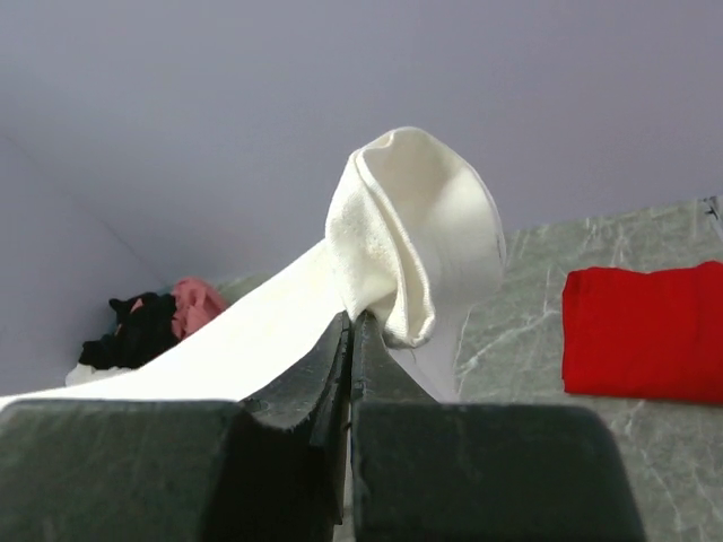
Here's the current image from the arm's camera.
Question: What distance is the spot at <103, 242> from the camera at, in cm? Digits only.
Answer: 100.5

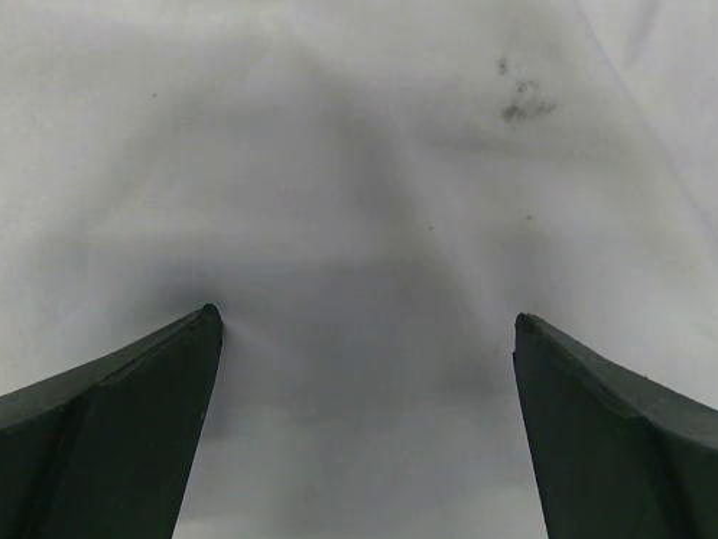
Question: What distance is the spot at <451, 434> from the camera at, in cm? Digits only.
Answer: 18.3

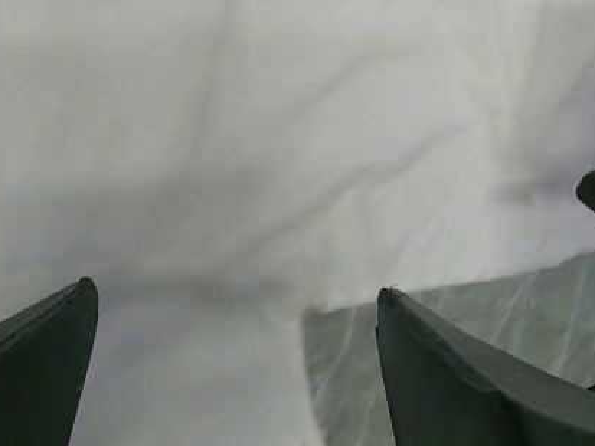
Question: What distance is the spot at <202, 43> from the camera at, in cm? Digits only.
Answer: 21.7

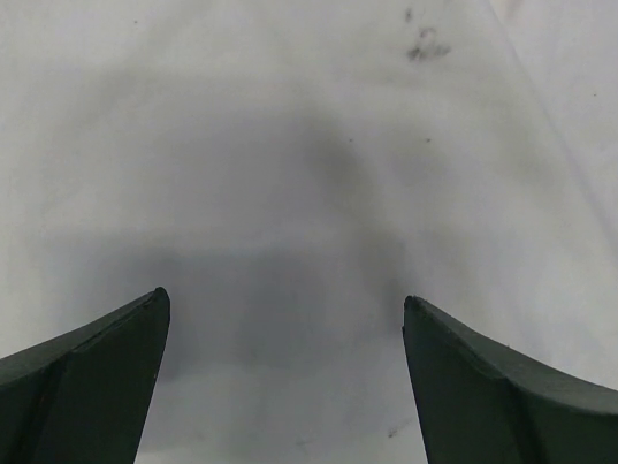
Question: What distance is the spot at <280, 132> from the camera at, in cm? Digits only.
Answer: 16.2

